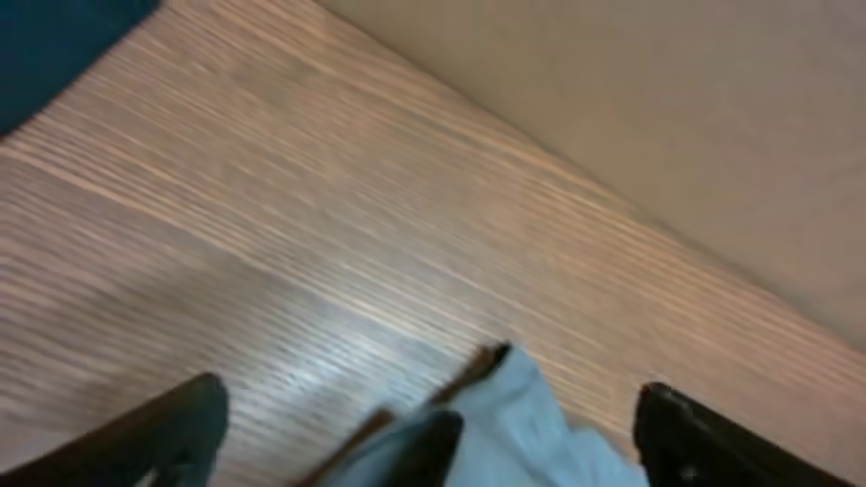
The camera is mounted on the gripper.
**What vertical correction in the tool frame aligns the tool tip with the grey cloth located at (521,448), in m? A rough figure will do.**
In the end effector frame, the vertical misalignment between the approach axis and the grey cloth is 0.10 meters down.

